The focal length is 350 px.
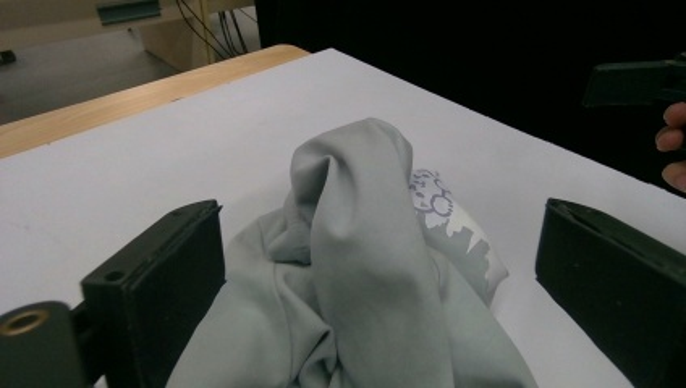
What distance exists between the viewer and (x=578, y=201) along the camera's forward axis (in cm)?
34.5

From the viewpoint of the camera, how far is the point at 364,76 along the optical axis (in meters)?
0.501

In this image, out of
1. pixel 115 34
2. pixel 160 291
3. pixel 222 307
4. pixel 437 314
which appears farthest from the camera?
pixel 115 34

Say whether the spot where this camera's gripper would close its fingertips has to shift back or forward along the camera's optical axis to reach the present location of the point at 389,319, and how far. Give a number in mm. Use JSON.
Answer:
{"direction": "forward", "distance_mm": 31}

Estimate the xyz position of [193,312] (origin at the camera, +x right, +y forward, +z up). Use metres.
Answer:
(-0.033, 0.077, -0.026)

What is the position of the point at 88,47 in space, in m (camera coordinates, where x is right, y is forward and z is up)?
(-1.282, 1.749, 0.737)

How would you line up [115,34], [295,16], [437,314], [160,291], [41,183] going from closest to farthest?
[160,291] < [437,314] < [41,183] < [295,16] < [115,34]

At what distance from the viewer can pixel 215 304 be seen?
169mm

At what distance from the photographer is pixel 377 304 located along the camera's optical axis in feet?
0.481

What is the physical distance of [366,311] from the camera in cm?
15.0

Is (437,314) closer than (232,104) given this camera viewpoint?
Yes

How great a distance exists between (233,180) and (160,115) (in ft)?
0.446

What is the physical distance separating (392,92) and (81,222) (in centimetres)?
37.2

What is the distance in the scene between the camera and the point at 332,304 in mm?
158

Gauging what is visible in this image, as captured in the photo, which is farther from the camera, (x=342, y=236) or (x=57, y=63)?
(x=57, y=63)

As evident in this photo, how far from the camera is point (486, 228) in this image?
0.303 m

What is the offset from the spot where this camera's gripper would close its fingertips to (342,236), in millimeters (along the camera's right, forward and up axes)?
(-10, 34, -10)

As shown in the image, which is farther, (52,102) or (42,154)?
(52,102)

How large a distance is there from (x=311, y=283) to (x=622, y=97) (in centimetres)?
21.6

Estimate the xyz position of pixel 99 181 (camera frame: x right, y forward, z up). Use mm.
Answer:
(-208, 297, 11)

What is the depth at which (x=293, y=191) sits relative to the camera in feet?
0.681

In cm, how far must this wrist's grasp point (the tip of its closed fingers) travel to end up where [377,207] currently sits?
4.1

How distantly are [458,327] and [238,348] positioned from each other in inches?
3.79

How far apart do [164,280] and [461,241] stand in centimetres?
16.8

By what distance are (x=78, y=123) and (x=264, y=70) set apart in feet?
0.810

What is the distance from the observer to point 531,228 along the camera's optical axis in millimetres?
308

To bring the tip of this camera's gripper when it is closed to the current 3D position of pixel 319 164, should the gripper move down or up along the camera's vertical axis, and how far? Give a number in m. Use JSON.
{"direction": "up", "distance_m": 0.024}
